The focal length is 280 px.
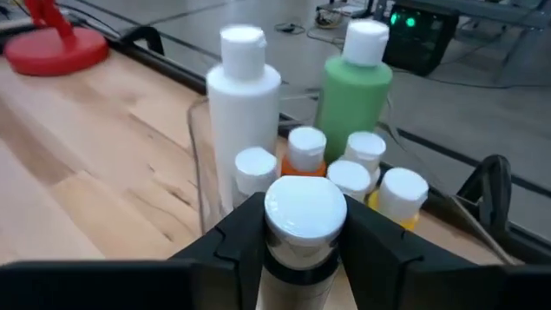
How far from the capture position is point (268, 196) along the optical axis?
91mm

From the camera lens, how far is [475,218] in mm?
270

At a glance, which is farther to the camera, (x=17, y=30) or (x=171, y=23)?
(x=171, y=23)

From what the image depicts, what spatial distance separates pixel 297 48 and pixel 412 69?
108.2 cm

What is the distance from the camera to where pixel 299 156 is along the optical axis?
0.650 feet

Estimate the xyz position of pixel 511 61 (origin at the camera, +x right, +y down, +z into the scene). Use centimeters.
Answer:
(210.9, -83.8, 250.7)

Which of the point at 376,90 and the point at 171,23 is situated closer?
the point at 376,90

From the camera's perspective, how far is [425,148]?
1.731m

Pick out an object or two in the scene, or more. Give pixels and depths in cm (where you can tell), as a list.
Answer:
- small white-capped bottle (303, 215): 8.6 cm
- clear tub (199, 164)

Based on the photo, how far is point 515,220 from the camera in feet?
4.426

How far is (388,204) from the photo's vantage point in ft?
0.573

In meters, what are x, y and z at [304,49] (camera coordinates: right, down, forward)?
(0.279, -1.034, 2.759)

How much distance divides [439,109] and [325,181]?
232.0 cm

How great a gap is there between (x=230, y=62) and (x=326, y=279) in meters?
0.130

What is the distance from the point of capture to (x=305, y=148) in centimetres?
19.4

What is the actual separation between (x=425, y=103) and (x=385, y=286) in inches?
93.10

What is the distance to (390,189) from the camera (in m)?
0.170
